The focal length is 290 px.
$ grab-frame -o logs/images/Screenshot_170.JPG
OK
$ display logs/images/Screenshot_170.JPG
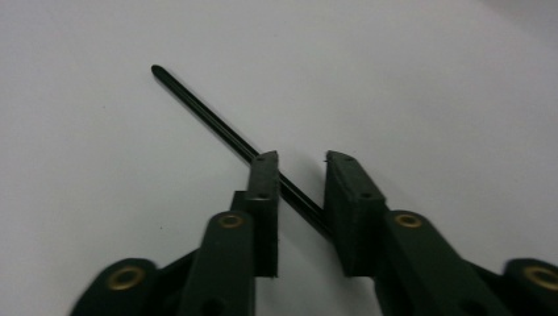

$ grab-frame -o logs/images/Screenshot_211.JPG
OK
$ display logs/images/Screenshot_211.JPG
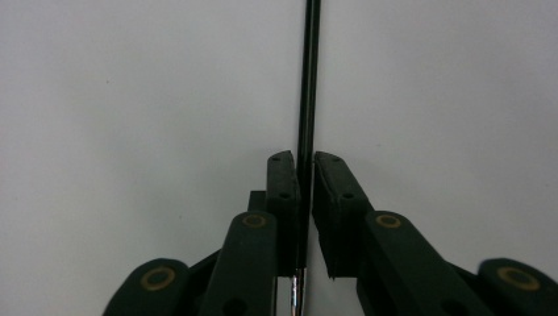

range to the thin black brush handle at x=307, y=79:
11.1 cm
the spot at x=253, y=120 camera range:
11.2 cm
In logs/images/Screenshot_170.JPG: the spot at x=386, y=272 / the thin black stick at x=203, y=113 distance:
9.2 cm
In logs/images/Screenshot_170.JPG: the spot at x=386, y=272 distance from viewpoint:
6.3 cm
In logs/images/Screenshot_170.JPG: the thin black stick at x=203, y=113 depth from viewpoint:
12.1 cm
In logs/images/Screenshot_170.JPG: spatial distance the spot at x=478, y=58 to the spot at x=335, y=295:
12.8 cm
